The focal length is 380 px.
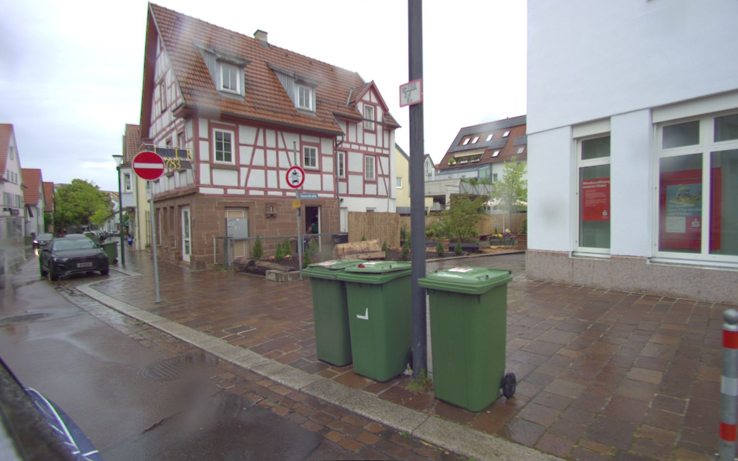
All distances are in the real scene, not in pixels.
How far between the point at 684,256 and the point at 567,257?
1931mm

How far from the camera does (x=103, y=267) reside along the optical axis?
14128 millimetres

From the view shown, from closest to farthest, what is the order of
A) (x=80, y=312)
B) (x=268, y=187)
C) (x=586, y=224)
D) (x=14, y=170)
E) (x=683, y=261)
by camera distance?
(x=683, y=261) → (x=80, y=312) → (x=586, y=224) → (x=268, y=187) → (x=14, y=170)

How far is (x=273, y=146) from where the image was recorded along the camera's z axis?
51.1ft

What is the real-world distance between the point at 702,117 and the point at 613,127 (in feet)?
4.24

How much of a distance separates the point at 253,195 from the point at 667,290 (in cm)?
1293

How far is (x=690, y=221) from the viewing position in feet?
22.0

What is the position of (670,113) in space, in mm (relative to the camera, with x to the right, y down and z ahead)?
(5307, -1931, 6612)

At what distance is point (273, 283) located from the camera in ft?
33.0

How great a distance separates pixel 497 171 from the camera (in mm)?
44806

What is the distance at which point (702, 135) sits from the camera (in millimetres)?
6529

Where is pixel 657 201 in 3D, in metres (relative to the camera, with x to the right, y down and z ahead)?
(5.25, -0.48, 6.86)

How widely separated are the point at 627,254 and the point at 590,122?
264 centimetres

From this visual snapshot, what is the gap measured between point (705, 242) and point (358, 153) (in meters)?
15.7

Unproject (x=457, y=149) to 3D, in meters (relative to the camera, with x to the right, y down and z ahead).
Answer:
(12.47, -10.28, 50.80)

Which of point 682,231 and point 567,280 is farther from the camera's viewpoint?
point 567,280

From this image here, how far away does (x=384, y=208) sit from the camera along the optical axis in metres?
21.9

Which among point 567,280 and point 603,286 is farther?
point 567,280

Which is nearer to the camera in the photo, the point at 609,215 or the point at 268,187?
the point at 609,215

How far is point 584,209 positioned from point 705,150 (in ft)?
7.15

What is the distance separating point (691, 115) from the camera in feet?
21.1

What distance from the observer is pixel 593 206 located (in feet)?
26.0

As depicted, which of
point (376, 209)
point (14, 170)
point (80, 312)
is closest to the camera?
point (80, 312)
